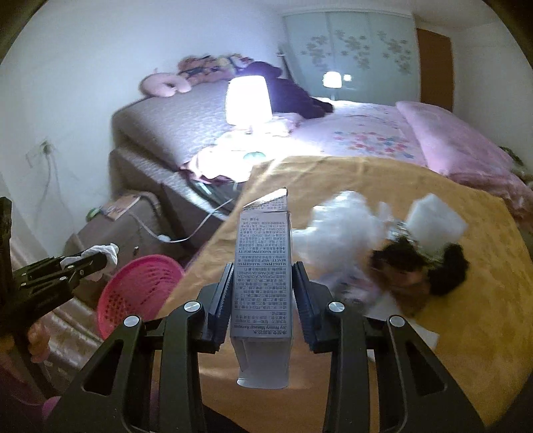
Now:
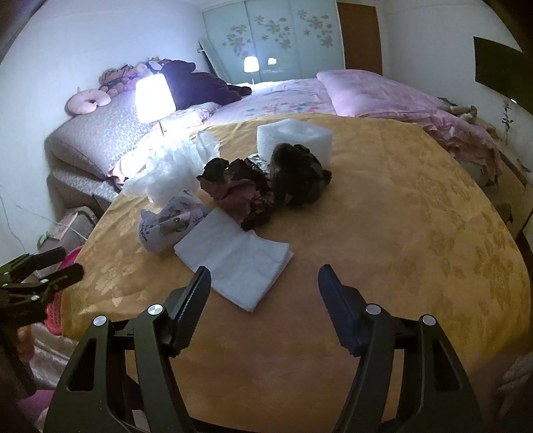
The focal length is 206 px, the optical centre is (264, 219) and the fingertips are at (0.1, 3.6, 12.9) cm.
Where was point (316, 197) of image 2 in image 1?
[452, 290]
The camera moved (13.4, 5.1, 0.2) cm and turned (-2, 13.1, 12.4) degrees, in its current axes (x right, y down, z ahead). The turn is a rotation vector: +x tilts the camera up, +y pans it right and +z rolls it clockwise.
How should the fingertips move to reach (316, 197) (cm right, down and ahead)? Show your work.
Match in image 1: (452, 290)
Lens distortion: too large to triangulate
Estimated depth ≈ 19.7 cm
Right of the camera = (x - centre x) · depth / focal length = (316 - 264) · 19.7 / 206 = 5.0 cm
Down from the camera = (y - centre y) · depth / focal length = (197 - 219) · 19.7 / 206 = -2.1 cm
Offset = (right, down, depth) - fingertips = (5.0, -2.1, 19.7) - (0.1, 3.6, 12.9) = (4.9, -5.7, 6.8) cm
If I closed now, would that point be between the fingertips? no
